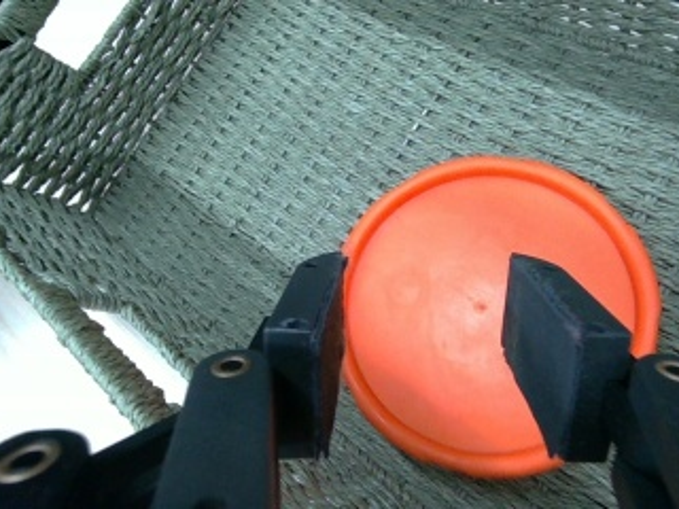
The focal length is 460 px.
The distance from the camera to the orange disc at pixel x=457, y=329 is twenty-two centimetres.
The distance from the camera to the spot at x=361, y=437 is twenty-four centimetres.
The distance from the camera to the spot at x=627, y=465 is six centimetres.
